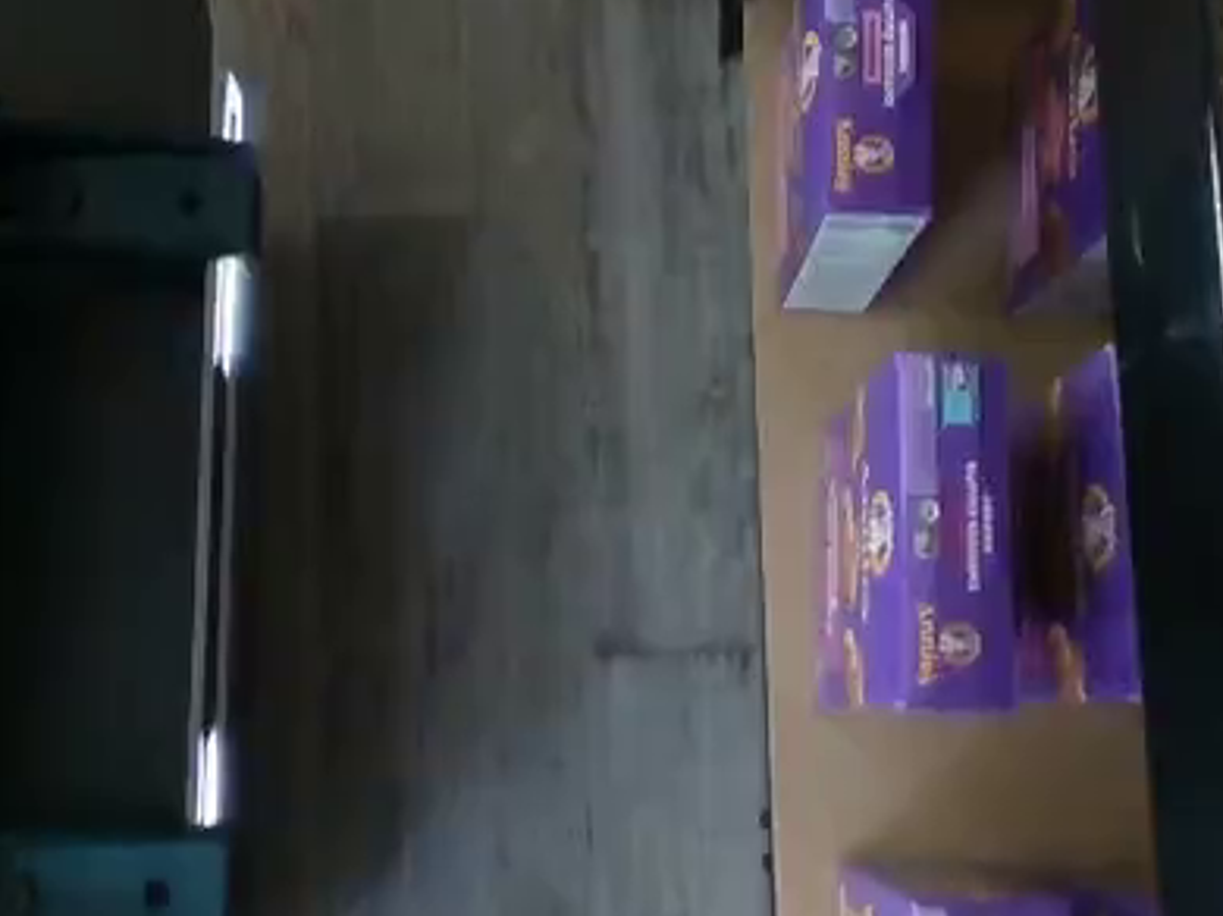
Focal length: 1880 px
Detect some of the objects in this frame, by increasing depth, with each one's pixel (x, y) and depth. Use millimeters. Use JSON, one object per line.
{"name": "purple snack box", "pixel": [920, 616], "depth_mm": 733}
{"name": "purple snack box", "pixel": [1074, 531], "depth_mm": 815}

